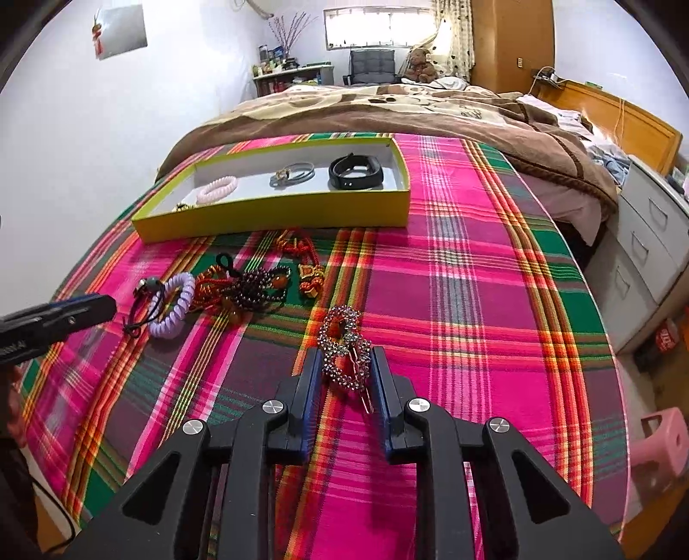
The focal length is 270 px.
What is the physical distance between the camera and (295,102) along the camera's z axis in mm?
856

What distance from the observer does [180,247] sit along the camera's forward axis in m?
0.217

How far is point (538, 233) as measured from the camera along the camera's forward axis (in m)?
0.191

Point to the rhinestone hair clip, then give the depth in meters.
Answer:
[344, 346], 0.130 meters

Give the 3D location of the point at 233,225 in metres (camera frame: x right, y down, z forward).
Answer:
(-0.095, -0.055, 0.212)

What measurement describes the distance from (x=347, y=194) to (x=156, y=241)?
0.207 meters

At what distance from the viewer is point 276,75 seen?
1.968 metres

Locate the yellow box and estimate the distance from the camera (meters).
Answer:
[275,215], 0.203 meters

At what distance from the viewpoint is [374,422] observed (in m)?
0.110

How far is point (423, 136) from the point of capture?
379 mm

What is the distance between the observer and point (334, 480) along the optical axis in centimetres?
9.3

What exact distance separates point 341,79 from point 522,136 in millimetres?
2428

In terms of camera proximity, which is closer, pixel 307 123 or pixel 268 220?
pixel 268 220

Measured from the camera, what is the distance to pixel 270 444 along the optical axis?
63 mm

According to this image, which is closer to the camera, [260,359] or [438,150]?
[260,359]

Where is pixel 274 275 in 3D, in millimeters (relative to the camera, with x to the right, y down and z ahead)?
(-46, -9, 174)

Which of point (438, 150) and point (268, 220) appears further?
point (438, 150)

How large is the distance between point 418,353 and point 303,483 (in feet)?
0.283

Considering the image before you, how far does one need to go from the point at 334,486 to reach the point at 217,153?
1.756ft
